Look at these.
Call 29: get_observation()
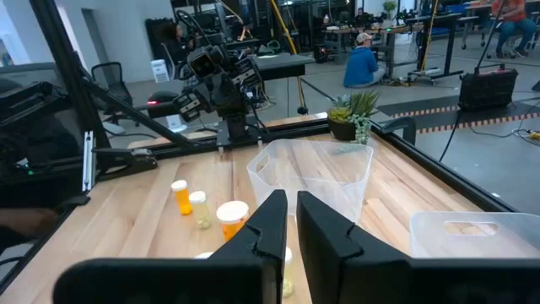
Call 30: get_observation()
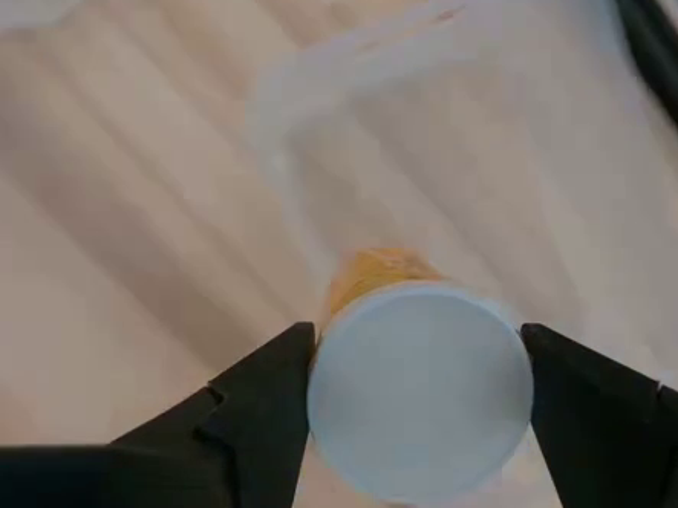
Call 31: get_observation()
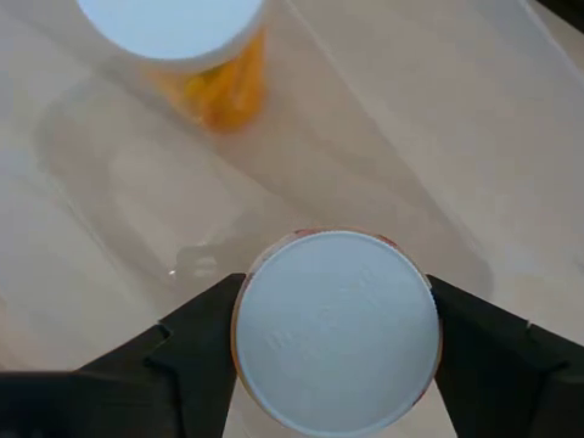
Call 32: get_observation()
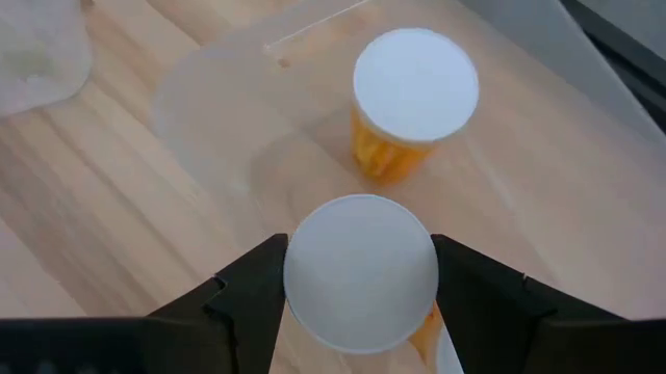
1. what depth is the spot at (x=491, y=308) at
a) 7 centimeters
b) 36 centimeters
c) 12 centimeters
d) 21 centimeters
a
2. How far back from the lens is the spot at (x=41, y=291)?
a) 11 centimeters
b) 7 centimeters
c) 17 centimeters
c
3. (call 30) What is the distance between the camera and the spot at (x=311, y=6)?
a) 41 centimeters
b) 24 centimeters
b
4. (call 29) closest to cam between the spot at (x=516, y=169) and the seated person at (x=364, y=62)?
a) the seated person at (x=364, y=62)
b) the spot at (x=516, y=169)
b
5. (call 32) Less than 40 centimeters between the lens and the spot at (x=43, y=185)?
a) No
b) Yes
b
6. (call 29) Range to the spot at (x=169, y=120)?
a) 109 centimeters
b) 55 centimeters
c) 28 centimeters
a
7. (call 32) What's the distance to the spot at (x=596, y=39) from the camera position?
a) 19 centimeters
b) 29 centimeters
a
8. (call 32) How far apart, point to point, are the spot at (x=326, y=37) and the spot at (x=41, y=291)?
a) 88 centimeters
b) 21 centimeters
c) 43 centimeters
b
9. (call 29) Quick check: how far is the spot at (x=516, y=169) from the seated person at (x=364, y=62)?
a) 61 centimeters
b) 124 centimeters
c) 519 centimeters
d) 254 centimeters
d
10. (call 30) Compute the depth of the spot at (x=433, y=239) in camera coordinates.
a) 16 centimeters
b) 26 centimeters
b
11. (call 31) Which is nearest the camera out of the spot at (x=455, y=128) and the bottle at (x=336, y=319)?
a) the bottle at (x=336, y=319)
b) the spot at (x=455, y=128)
a
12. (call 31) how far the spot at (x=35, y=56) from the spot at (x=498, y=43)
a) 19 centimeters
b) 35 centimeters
a
